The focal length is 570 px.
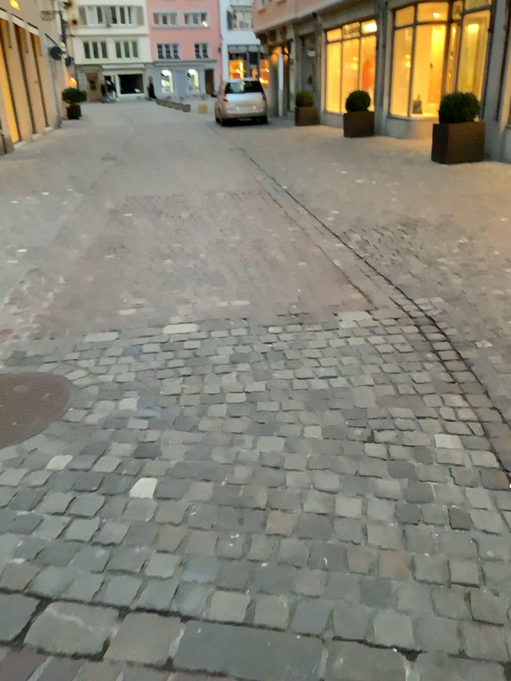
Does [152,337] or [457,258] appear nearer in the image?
[152,337]

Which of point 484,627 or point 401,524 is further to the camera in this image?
point 401,524

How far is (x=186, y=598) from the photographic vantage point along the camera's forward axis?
5.15 feet

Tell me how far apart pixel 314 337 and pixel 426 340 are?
2.05 feet

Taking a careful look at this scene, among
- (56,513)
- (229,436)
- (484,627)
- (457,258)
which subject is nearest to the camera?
(484,627)

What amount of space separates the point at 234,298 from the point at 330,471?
204 cm

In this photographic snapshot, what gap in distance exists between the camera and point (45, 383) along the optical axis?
2.85 meters

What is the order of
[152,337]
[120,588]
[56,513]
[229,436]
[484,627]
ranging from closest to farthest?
[484,627], [120,588], [56,513], [229,436], [152,337]

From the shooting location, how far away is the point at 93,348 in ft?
10.6

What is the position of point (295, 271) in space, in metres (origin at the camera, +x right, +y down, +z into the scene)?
(0.32, -0.49, 4.45)

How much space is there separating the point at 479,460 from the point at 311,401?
754 millimetres

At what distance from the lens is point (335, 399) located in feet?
8.52

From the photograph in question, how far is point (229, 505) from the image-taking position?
1.93 meters

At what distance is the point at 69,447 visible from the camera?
2.30 m

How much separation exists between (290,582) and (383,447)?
0.78m

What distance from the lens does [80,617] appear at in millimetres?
1518

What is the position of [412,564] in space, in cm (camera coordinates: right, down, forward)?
(46, 68, 166)

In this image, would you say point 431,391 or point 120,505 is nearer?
point 120,505

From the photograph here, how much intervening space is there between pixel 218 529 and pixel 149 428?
0.71 m

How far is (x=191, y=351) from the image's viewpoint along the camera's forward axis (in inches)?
123

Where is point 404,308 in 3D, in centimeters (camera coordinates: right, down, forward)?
(98, -16, 367)

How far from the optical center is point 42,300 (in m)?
4.12

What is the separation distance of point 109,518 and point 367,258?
3.36m
